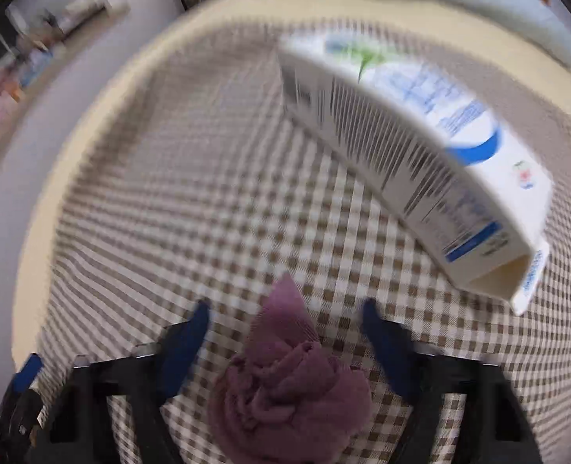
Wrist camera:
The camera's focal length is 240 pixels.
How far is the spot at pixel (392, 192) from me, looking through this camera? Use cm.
13.8
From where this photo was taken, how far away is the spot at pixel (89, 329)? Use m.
0.148
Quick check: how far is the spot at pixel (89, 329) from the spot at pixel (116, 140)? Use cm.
19.6
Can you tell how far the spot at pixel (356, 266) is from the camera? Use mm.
139
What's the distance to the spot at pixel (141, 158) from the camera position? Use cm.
20.3
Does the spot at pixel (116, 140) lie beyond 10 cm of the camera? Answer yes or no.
Yes.
